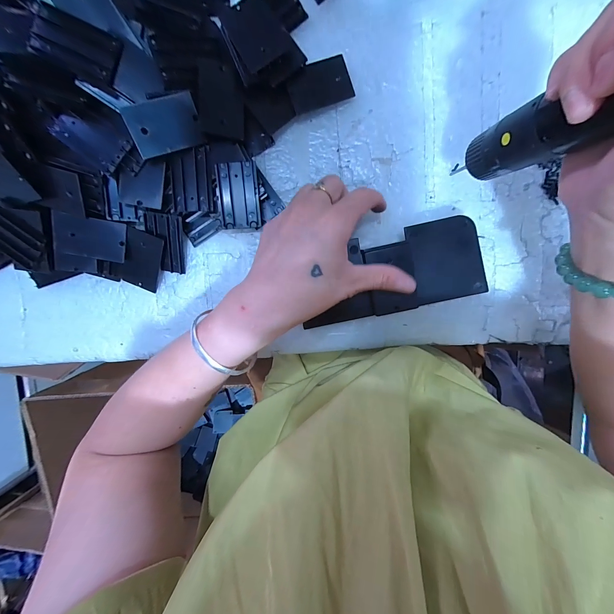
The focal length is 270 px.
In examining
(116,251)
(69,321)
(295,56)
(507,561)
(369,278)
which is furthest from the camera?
(69,321)

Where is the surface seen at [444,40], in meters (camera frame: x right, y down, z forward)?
(0.119, -0.230, 0.236)

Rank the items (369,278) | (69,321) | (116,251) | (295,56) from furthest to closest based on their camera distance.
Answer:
(69,321) → (116,251) → (295,56) → (369,278)

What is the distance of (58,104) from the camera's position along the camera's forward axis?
216 mm

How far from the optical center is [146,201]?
24.1 cm

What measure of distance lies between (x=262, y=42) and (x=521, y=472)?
13.34 inches

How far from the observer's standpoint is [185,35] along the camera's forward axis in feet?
0.737

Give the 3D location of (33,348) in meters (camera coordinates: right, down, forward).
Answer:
(-0.292, 0.044, 0.291)

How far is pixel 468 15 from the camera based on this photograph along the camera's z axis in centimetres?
23.2

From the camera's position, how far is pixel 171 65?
0.218 metres

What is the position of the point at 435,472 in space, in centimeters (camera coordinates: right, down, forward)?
(7.1, 9.1, 14.9)

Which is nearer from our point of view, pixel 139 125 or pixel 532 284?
pixel 139 125

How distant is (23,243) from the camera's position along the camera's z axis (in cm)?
24.7

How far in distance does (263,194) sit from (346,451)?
0.717 feet

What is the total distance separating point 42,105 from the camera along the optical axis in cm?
21.6

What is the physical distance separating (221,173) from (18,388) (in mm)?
1328

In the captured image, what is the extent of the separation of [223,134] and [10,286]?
26.2 cm

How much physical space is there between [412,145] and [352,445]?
25.4 cm

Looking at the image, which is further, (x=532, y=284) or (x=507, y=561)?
(x=532, y=284)

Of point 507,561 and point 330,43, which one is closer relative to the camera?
point 507,561

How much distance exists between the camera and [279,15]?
22.9cm

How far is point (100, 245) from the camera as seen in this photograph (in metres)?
0.253

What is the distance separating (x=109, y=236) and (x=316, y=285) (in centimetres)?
20.7
